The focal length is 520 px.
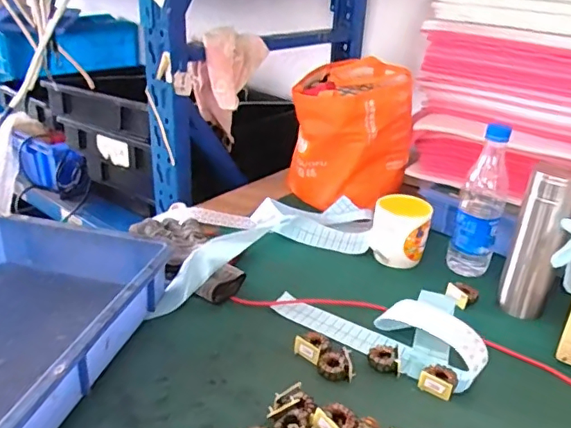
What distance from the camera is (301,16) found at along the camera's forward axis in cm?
148.5

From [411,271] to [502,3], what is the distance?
46.4 centimetres

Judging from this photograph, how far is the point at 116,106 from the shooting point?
1.011 m

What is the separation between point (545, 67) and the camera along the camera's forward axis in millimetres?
807

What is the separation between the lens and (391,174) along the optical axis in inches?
37.34

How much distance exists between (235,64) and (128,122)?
261 millimetres

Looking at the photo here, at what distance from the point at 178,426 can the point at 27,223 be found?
0.349 m

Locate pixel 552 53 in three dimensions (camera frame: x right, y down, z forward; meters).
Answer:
(0.410, -0.246, 0.795)

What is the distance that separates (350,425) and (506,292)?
13.41 inches

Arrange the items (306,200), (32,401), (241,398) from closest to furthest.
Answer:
(32,401) → (241,398) → (306,200)

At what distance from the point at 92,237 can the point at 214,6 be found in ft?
2.483

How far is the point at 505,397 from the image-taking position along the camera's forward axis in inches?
21.87

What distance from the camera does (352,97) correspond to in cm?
83.3

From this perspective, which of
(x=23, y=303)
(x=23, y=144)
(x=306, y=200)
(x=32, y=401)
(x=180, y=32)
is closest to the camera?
(x=32, y=401)

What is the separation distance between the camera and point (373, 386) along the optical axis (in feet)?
1.882

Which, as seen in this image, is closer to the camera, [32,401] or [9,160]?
[32,401]

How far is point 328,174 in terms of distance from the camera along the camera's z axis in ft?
2.997

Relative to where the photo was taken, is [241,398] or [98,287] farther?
[98,287]

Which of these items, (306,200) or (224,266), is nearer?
(224,266)

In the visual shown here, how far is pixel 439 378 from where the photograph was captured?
0.569 meters

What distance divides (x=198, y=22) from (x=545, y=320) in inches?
37.96

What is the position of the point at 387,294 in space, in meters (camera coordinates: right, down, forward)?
(0.158, 0.125, 0.804)

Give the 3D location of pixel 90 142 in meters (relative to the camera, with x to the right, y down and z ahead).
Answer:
(-0.434, -0.160, 1.154)
